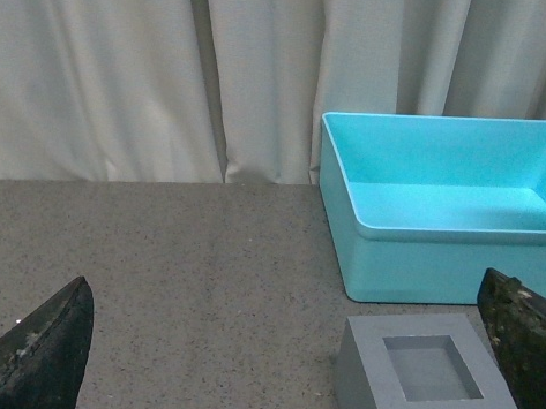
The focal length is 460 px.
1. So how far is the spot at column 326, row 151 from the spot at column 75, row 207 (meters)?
The distance from the spot at column 326, row 151 to the spot at column 75, row 207 is 0.325 m.
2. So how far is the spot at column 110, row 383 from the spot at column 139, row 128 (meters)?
The distance from the spot at column 110, row 383 to the spot at column 139, row 128 is 0.341 m.
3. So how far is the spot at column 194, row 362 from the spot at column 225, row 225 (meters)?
The distance from the spot at column 194, row 362 to the spot at column 225, row 225 is 0.202 m.
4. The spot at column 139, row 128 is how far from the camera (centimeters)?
Measured from the camera, the spot at column 139, row 128 is 59.9 cm away.
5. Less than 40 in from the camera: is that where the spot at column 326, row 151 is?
yes
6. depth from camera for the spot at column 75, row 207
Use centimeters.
From the viewpoint of this photo, the spot at column 75, row 207 is 57.1 cm away.
